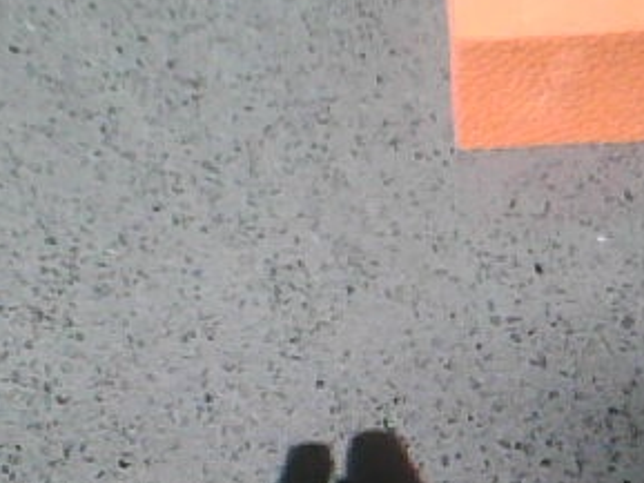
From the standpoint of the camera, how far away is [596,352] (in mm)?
290

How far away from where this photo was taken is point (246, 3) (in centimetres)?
34.9

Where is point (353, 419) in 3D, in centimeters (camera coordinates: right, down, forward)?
(0.8, 4.7, 29.1)

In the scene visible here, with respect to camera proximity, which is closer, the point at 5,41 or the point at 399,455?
the point at 399,455

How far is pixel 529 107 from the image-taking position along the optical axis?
29.4 centimetres

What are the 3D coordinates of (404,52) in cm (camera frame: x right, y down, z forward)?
(2.5, -5.8, 33.5)

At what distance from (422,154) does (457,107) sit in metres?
0.028

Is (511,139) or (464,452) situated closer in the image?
(464,452)

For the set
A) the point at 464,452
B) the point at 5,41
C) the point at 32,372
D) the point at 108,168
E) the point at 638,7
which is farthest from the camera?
the point at 5,41

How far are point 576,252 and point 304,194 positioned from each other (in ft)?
0.260

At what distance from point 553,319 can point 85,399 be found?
129 millimetres

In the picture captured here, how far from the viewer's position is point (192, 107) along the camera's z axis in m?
0.336

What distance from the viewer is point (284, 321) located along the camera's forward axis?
304mm

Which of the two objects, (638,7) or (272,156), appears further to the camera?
(272,156)

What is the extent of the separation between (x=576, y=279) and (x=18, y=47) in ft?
0.620

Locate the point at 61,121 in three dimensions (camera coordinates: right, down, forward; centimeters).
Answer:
(-8.0, -3.7, 34.0)

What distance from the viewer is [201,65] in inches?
13.46

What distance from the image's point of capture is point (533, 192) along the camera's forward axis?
1.020 feet

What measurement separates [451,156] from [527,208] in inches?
1.07

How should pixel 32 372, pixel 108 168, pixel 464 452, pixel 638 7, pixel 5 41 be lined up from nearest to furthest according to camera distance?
pixel 638 7
pixel 464 452
pixel 32 372
pixel 108 168
pixel 5 41

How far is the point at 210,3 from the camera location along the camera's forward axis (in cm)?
35.1

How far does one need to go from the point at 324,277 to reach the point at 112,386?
65 mm

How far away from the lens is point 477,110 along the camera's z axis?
29.6 centimetres
